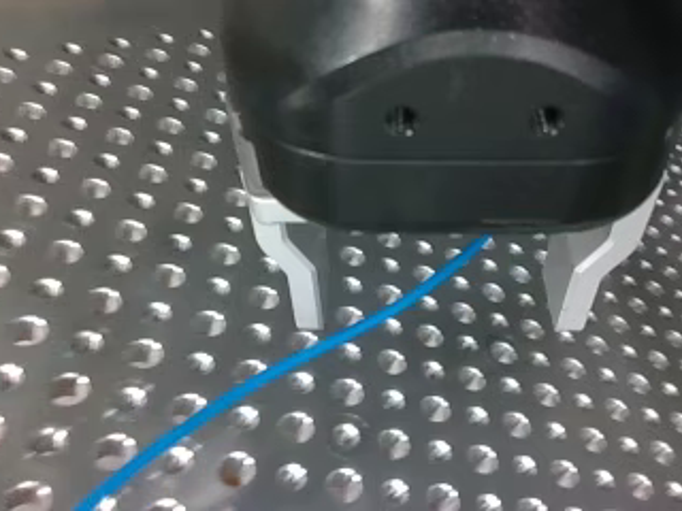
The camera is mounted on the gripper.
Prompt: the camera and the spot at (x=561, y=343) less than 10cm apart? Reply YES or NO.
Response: NO

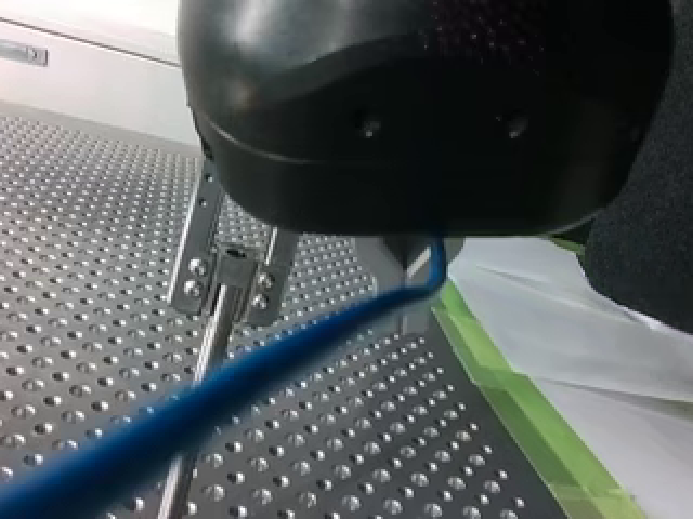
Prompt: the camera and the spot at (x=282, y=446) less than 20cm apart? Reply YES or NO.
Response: NO

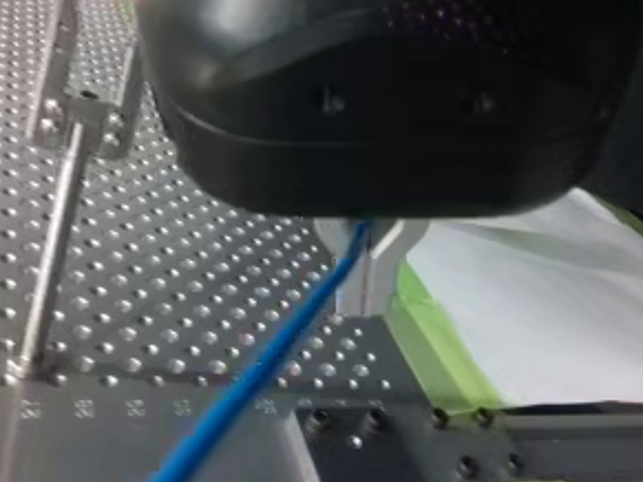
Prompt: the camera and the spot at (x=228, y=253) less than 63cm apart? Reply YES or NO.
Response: YES

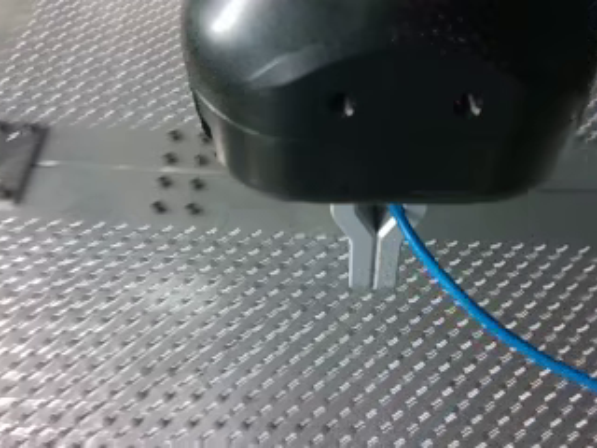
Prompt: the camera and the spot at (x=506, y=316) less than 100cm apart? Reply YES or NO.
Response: YES

